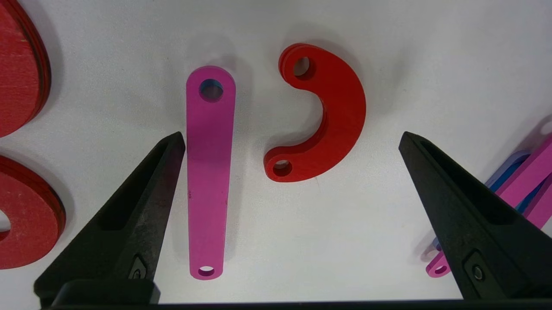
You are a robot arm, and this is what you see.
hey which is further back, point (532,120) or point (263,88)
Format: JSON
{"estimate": "point (532,120)"}
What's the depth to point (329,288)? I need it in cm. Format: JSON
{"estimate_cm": 21.4}
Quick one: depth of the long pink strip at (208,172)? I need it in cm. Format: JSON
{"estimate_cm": 13.0}
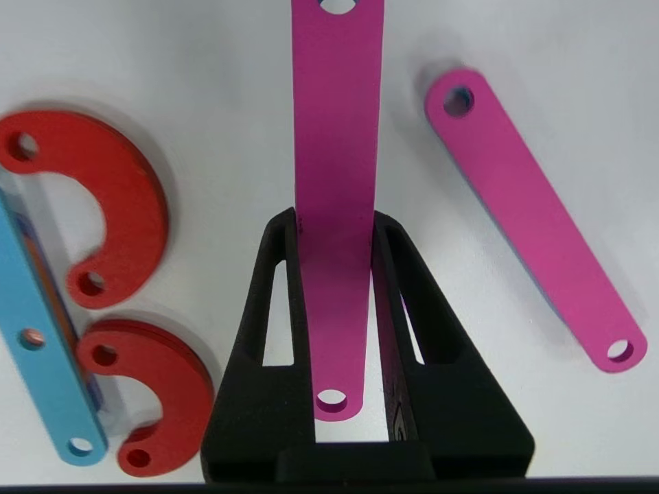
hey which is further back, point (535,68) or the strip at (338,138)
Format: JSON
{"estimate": "point (535,68)"}
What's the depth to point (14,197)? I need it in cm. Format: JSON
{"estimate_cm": 14.6}
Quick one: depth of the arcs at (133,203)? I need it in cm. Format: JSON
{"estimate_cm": 14.2}
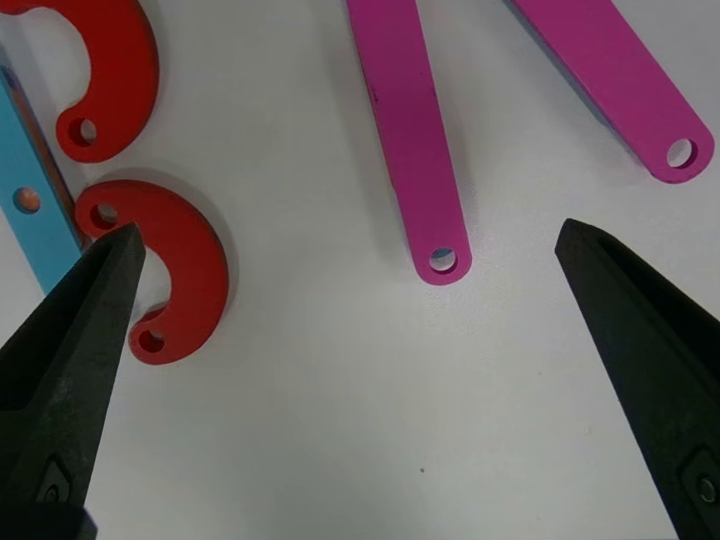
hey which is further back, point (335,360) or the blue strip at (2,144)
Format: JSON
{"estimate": "point (335,360)"}
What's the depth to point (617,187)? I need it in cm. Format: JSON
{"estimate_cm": 19.0}
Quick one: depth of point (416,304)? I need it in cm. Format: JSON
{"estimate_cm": 20.2}
